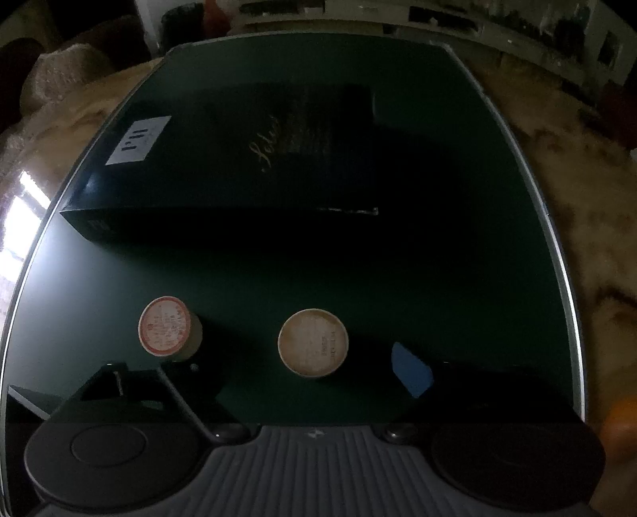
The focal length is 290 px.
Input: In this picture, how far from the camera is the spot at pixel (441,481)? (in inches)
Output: 1.6 inches
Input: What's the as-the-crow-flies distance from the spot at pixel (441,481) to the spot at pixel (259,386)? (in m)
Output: 0.148 metres
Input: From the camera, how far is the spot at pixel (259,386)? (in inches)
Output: 6.8 inches
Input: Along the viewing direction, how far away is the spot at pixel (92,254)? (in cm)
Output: 22.0 centimetres
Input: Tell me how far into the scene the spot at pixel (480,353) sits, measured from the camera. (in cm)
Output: 17.8 centimetres
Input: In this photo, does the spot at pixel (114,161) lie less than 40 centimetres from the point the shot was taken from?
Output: yes
